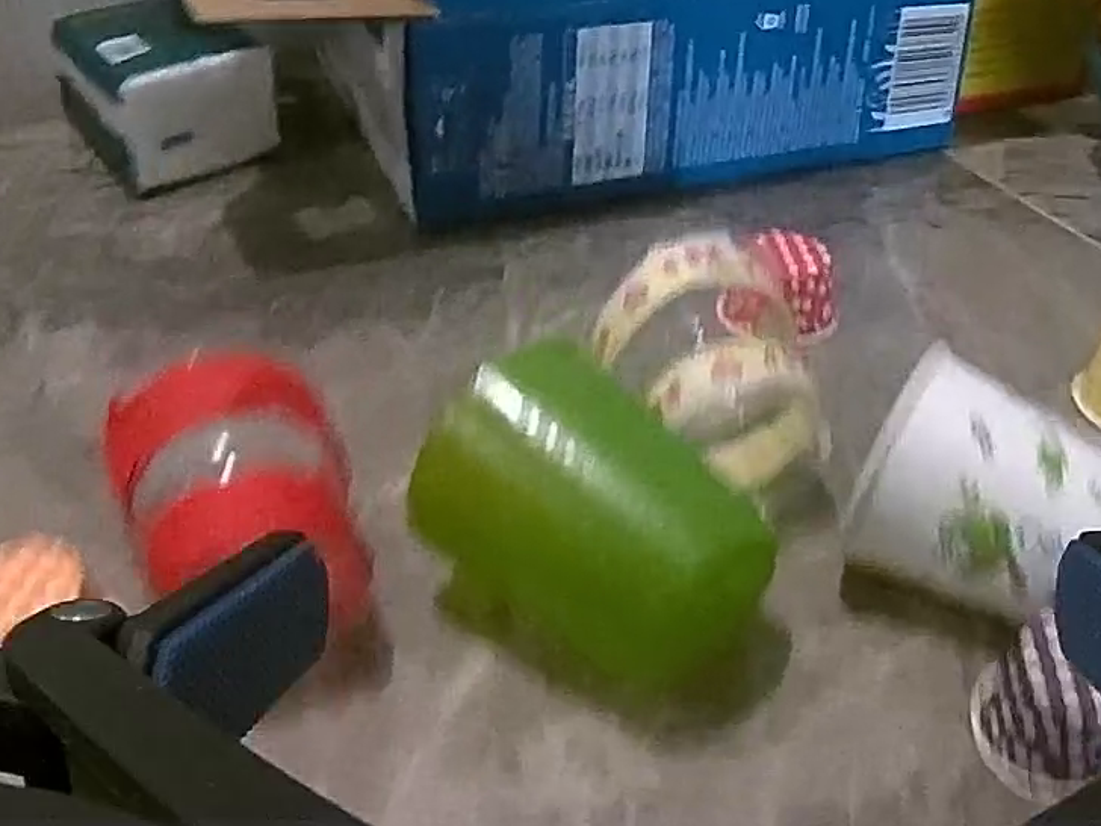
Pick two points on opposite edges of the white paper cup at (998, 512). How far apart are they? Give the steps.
Real span ≈ 5.9 cm
Edge pixels: (948, 597), (1056, 414)
Span in pixels = √((1056 − 948)² + (597 − 414)²) = 212 px
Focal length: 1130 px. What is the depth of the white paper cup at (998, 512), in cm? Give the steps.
Depth = focal length × real span / span in pixels = 1130 × 5.9 / 212 = 31.4 cm
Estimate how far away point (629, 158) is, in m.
0.528
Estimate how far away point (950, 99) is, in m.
0.605
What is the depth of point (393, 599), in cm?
31.0
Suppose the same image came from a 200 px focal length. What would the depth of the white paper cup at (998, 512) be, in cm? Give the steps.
Depth = focal length × real span / span in pixels = 200 × 5.9 / 212 = 5.6 cm
